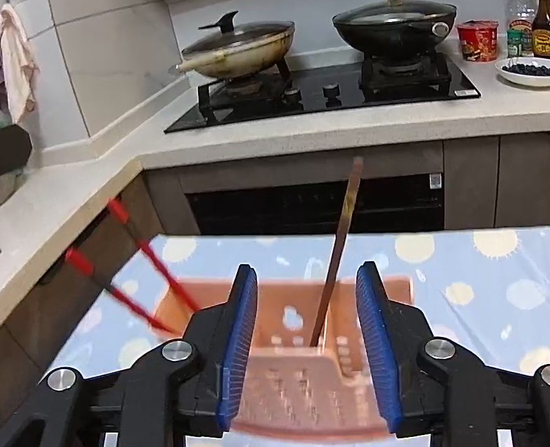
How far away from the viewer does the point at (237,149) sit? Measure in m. Depth: 0.799 metres.
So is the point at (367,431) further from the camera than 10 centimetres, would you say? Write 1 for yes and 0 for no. 1
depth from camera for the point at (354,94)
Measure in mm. Depth: 861 millimetres.
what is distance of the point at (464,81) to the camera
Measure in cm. Roughly 78.0 centimetres.
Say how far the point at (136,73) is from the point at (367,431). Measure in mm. Just about 1110 millimetres.
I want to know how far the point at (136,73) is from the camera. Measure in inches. Around 42.0 inches.
